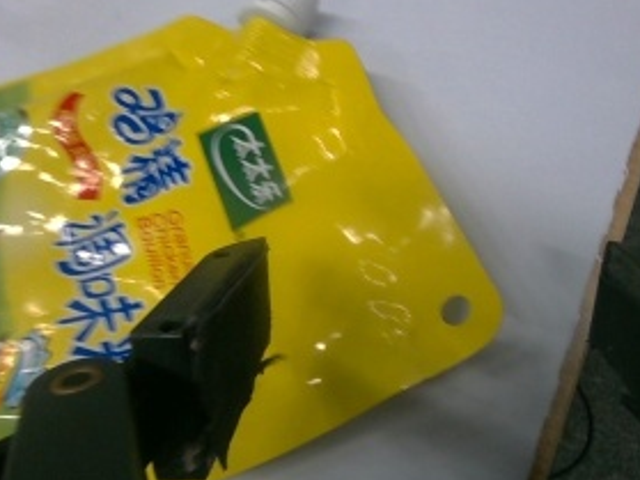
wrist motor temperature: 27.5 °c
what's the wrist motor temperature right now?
27.5 °c

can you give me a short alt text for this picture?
a robot gripper's dark fingers over a shiny seasoning pouch with chinese writing on it.

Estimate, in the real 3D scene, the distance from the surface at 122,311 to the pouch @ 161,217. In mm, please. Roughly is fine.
27

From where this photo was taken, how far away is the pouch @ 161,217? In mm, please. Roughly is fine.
143

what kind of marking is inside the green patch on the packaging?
it has white chinese characters with a curved white line beside them.

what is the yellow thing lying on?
it's lying on a pale, whitish flat surface.

